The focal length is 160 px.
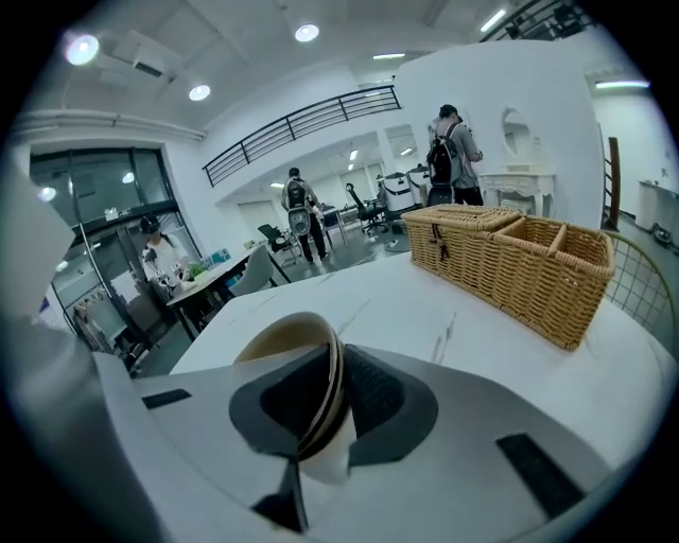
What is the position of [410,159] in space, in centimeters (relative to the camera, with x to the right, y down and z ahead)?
(341.9, -525.7, 649.4)

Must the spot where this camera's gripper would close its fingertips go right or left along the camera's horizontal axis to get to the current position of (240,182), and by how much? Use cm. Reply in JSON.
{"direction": "left", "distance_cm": 292.2}

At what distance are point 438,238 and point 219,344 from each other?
0.420 m

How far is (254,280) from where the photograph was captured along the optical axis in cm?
104.9

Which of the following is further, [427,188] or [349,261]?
[427,188]

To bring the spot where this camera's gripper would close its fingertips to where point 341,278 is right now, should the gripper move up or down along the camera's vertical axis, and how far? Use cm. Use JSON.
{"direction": "up", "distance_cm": 3.1}

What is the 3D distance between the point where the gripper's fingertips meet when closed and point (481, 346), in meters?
0.156

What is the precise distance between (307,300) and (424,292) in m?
0.213

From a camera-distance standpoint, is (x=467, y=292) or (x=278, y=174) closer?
(x=467, y=292)

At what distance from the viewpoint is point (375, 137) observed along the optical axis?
12.398ft

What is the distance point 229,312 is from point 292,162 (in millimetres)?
4842

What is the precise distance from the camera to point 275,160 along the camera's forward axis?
3.753 m

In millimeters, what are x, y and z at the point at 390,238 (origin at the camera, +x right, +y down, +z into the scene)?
(909, -532, 2712)

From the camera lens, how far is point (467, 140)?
1.028 metres

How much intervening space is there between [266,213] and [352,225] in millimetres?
4396

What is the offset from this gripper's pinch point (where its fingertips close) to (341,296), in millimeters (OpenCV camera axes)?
(10, -1, 183)

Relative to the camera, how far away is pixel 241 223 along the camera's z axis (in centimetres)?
533.4

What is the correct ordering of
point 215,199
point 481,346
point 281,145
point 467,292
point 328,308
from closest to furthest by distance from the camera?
point 481,346, point 467,292, point 328,308, point 281,145, point 215,199

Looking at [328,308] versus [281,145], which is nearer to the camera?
[328,308]

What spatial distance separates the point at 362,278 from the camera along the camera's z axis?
326mm

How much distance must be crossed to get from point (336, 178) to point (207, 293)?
6861mm

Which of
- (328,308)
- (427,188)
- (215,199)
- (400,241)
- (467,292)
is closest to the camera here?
(467,292)

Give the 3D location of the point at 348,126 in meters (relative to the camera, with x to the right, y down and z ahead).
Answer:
(0.243, -3.705, 3.375)

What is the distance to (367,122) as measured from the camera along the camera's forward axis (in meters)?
3.296

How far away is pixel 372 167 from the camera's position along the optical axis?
625.8cm

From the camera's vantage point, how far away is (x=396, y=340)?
0.170 metres

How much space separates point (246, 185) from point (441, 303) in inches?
216.28
